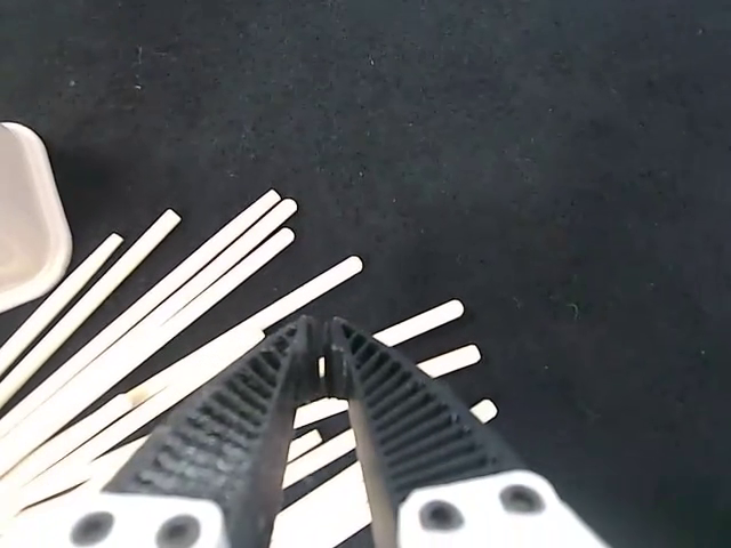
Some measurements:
what depth is the spot at pixel (651, 136) at
=> The scene depth at the spot at pixel (651, 136) is 175 mm.
please estimate depth for the spot at pixel (170, 444)
=> The camera's distance to the spot at pixel (170, 444) comes out to 90 mm.
What's the camera depth reading for the spot at pixel (342, 158)?
=> The spot at pixel (342, 158) is at a depth of 186 mm.
please estimate depth for the spot at pixel (284, 323)
=> The spot at pixel (284, 323) has a depth from the camera of 176 mm.
I'm trying to tell which is farther from the camera, the spot at pixel (568, 204) or the spot at pixel (38, 17).
=> Out of the spot at pixel (568, 204) and the spot at pixel (38, 17), the one further from the camera is the spot at pixel (38, 17).
Depth to the spot at pixel (449, 500), please.
=> By my estimate, the spot at pixel (449, 500) is 77 mm from the camera.
